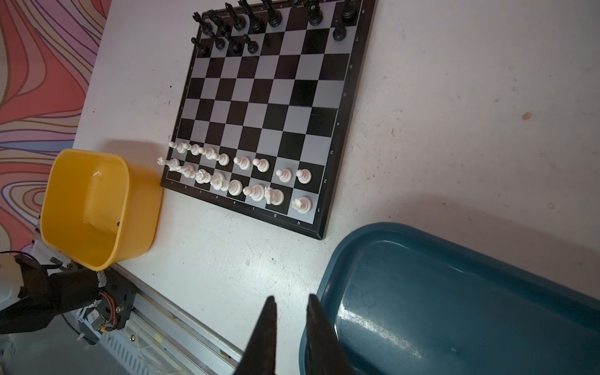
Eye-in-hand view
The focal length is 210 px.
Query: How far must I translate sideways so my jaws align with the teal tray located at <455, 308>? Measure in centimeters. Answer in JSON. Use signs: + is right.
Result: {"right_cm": 15.5}
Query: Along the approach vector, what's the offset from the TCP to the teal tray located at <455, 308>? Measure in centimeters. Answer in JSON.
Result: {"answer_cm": 6.2}
